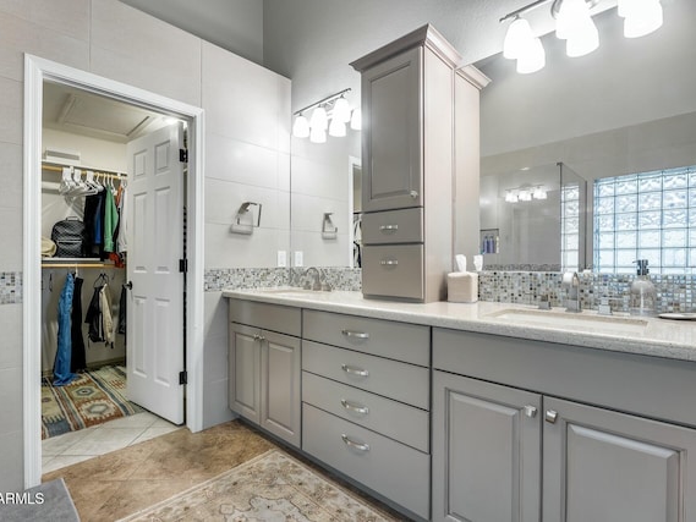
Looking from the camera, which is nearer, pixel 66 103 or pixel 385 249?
pixel 385 249

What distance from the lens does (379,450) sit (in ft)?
4.94

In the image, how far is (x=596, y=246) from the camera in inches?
60.0

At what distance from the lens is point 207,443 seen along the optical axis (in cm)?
217

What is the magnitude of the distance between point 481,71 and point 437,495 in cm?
190

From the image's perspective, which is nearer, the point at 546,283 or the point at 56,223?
the point at 546,283

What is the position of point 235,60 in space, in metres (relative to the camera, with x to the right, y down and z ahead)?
(-0.76, -1.36, 2.52)

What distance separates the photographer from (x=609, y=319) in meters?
1.33

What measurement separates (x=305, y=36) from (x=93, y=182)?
8.35 feet

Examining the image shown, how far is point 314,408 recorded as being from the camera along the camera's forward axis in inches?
70.5

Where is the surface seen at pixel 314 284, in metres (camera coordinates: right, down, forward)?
(-0.23, 0.16, 2.59)

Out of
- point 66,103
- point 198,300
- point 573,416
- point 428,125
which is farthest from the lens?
point 66,103

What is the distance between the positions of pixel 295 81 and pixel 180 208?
1307 mm

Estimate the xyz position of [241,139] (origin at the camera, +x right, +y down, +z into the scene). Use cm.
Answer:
(-73, -83, 254)

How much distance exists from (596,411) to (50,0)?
2.78 meters

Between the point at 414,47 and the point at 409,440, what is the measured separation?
5.65ft

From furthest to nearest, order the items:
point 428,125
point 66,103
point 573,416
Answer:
point 66,103 → point 428,125 → point 573,416

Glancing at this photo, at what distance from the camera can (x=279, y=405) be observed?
6.57ft

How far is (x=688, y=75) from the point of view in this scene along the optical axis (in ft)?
4.38

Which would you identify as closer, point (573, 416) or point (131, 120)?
point (573, 416)

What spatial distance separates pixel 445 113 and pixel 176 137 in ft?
5.50

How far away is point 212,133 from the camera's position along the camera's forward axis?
239cm

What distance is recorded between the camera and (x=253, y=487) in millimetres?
1742
